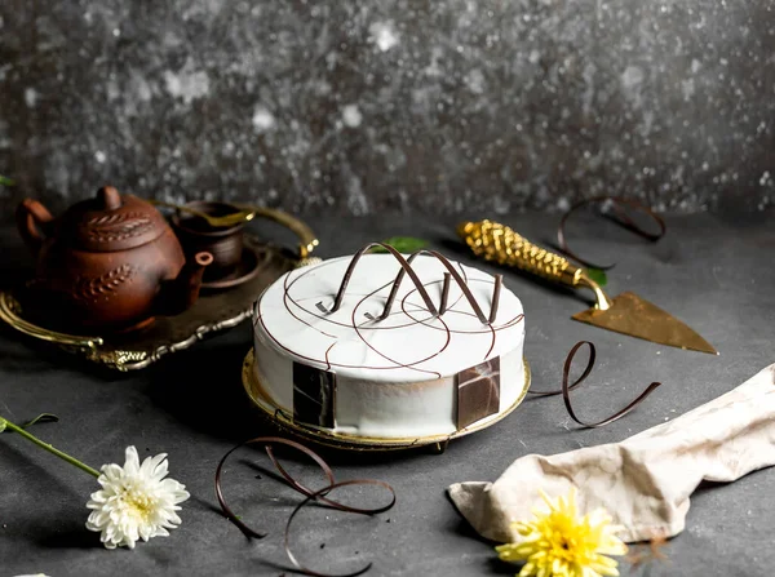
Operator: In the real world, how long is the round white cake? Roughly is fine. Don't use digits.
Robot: Nineteen centimetres
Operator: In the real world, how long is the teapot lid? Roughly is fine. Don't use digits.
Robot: Nine centimetres
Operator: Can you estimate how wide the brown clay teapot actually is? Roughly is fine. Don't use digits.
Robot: Fifteen centimetres
